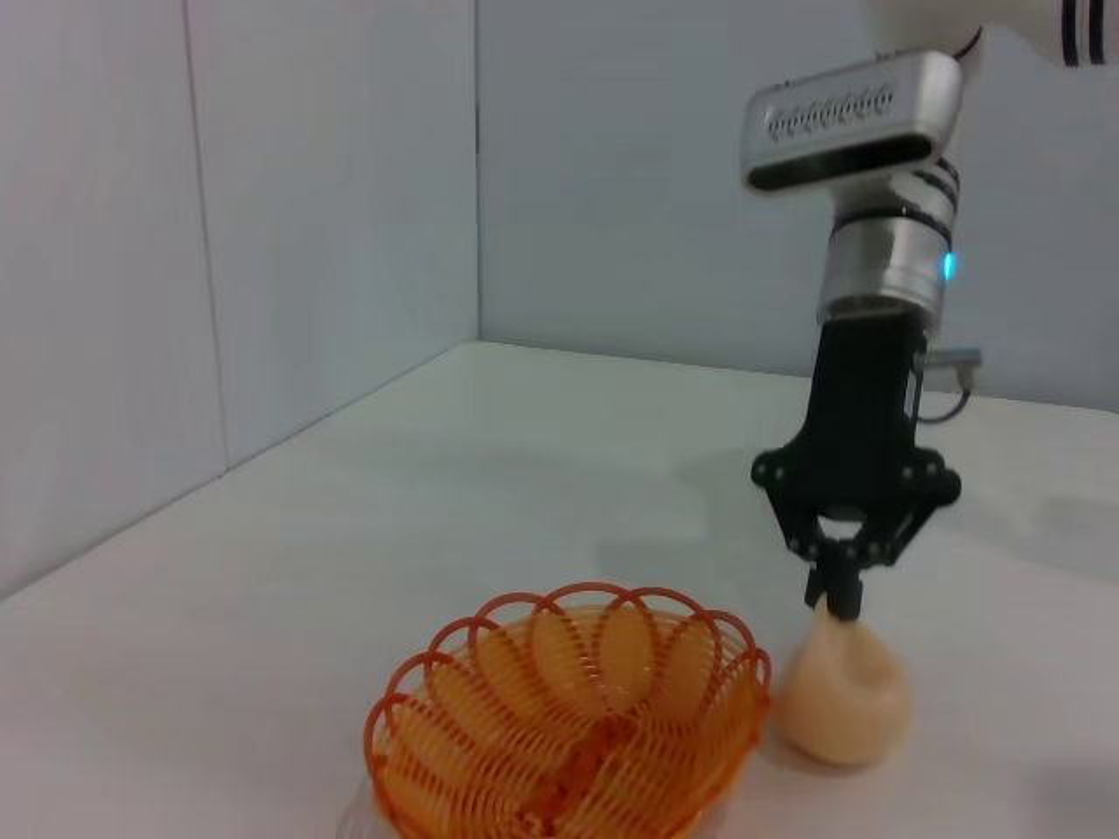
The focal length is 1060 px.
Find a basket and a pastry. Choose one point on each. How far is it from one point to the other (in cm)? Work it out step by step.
Basket: pixel (569, 721), depth ≈ 43.1 cm
Pastry: pixel (843, 696), depth ≈ 42.3 cm
Gap across the image ≈ 10.9 cm
Depth gap = 43.1 − 42.3 = 0.8 cm
Total distance = √(gap across the image² + depth gap²) = √(10.9² + 0.8²) = 10.9 cm
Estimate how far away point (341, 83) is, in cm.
76.0
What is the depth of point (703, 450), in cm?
78.3
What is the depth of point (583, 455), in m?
0.764
